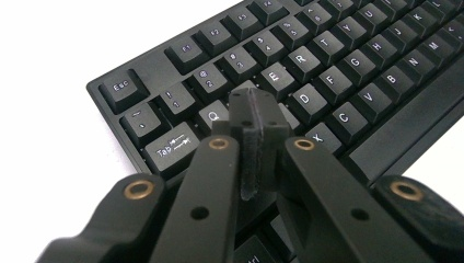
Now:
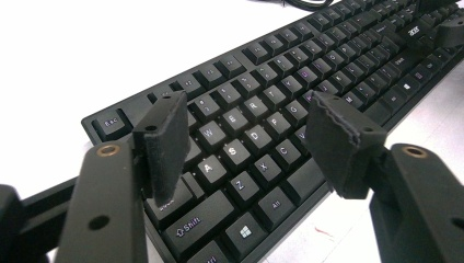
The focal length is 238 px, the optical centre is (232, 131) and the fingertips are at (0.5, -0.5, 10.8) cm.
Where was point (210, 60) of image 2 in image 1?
[241, 3]
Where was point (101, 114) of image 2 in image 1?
[108, 77]
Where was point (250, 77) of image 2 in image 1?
[294, 21]
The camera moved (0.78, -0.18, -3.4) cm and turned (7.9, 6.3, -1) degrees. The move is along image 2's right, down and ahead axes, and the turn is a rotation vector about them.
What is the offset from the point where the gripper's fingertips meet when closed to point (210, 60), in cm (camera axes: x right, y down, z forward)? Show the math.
Same point in image 1: (241, 3)
Lens distortion: small
Without the rotation = (241, 3) rotated by (-7.9, -6.3, 1) degrees = (217, 42)
Parallax in y = 42 - 60 = -18 px
Pixels from centre = 42 - 131 = -89 px
Depth = (focal length · move down - pixels from centre · move ahead) / parallax = (238 · (-0.18) - (-89) · (-3.4)) / (-18) = (-42.84 - 302.6) / (-18) = -345.44 / (-18) = 19.2 cm
Right of the camera = (x - centre x) · depth / focal length = (210 - 232) · 19.2 / 238 = -1.8 cm
Down from the camera = (y - centre y) · depth / focal length = (60 - 131) · 19.2 / 238 = -5.7 cm
From the fingertips = (right, down, depth) - fingertips = (-1.8, -5.7, 19.2) - (0.5, -0.5, 10.8) = (-2.3, -5.2, 8.4) cm
Would the fingertips close on that exact spot? no
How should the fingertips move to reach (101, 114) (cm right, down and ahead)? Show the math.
Same point in image 1: (108, 77)
Lens distortion: small
Without the rotation = (108, 77) rotated by (-7.9, -6.3, 1) degrees = (77, 106)
Parallax in x = 77 - 101 = -24 px
Pixels from centre = 77 - 232 = -155 px
Depth = (focal length · move right - pixels from centre · move ahead) / parallax = (238 · 0.78 - (-155) · (-3.4)) / (-24) = (185.64 - 527) / (-24) = -341.36 / (-24) = 14.2 cm
Right of the camera = (x - centre x) · depth / focal length = (101 - 232) · 14.2 / 238 = -7.8 cm
Down from the camera = (y - centre y) · depth / focal length = (114 - 131) · 14.2 / 238 = -1.0 cm
From the fingertips = (right, down, depth) - fingertips = (-7.8, -1.0, 14.2) - (0.5, -0.5, 10.8) = (-8.3, -0.5, 3.4) cm
Would the fingertips close on that exact spot? no
